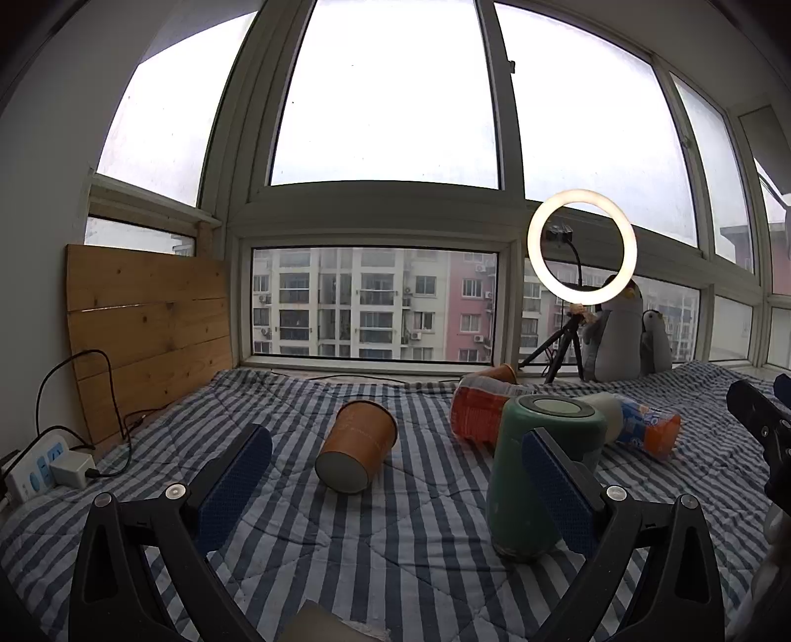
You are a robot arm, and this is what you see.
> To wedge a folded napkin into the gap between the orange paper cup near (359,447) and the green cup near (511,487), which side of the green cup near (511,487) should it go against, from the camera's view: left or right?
left
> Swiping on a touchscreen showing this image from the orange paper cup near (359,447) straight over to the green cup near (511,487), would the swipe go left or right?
right
